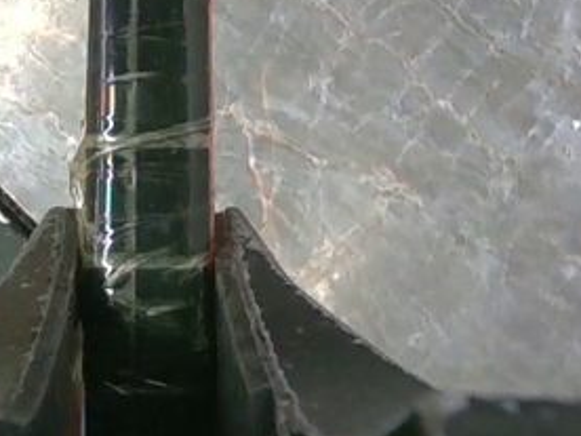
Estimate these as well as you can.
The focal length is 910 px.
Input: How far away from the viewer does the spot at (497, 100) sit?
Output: 15.7 in
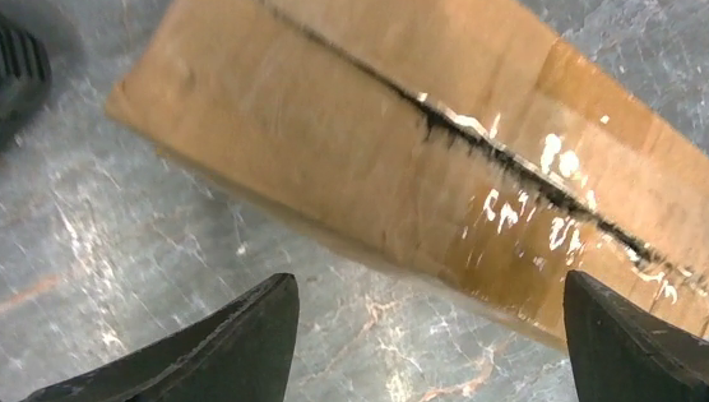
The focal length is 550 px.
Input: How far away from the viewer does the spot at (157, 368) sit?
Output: 3.5 in
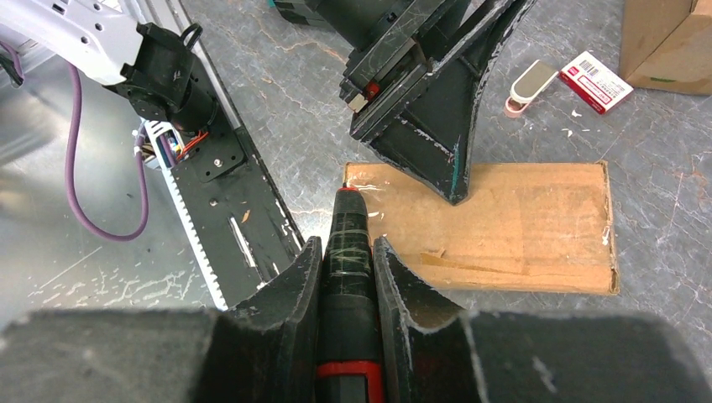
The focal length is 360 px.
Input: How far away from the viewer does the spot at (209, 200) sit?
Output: 18.6 in
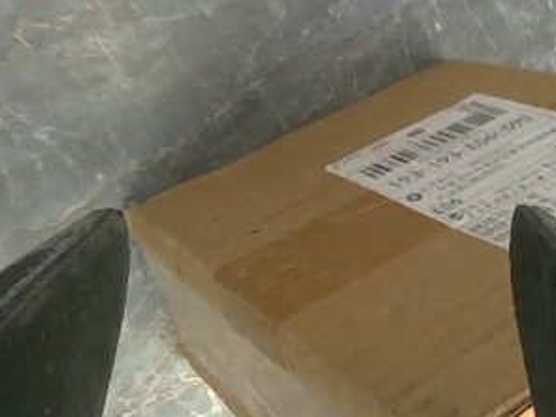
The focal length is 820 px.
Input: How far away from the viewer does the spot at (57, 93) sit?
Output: 11.9 in
